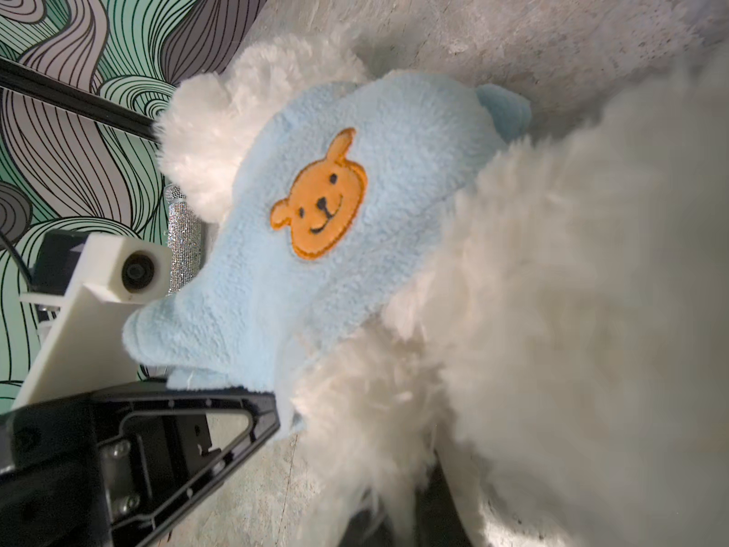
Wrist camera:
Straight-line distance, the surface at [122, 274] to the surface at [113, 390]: 0.05 m.
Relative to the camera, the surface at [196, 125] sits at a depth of 0.18 m.
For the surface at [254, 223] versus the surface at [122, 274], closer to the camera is the surface at [254, 223].
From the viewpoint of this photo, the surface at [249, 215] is 0.13 m away.
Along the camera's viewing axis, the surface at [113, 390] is 0.15 m out.
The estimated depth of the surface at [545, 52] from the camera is 0.14 m.
